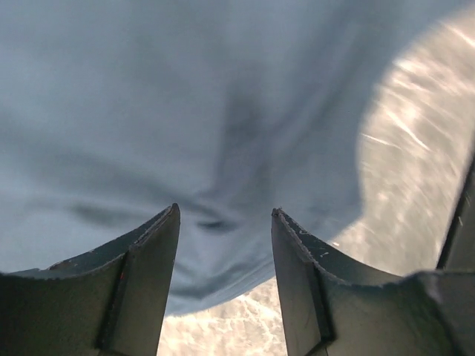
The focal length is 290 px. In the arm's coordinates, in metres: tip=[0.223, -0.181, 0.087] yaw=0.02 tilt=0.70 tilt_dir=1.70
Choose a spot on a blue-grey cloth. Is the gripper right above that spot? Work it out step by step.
Blue-grey cloth: pixel (220, 107)
Going straight down, the gripper lands at: (239, 184)
Error right in the image ≈ -0.015 m
Error up in the image ≈ 0.058 m
Image right, in the arm's axes = (cos(yaw), sin(yaw)) = (cos(0.02), sin(0.02)) = (1.000, 0.020)
Image up, in the arm's axes = (-sin(yaw), cos(yaw)) = (-0.020, 1.000)
Move = error right × image right + error up × image up = -0.015 × (1.000, 0.020) + 0.058 × (-0.020, 1.000) = (-0.016, 0.058) m
Goal = tip + move = (0.223, -0.181) + (-0.016, 0.058) = (0.207, -0.123) m
Distance to move = √((-0.016)² + 0.058²) = 0.060 m
Lined up (within 0.02 m)? 0.060 ≥ 0.02, so no
